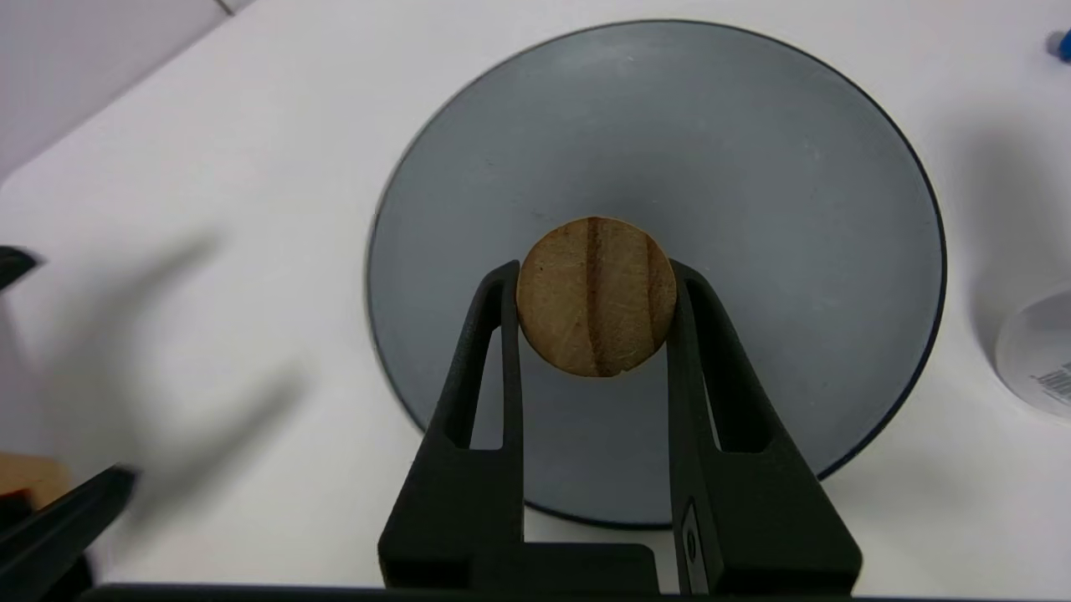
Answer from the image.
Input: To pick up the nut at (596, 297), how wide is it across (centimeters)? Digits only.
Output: 3.5
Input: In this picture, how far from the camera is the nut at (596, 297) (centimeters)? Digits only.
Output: 12.0
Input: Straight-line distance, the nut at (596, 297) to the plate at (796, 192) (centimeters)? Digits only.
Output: 16.1
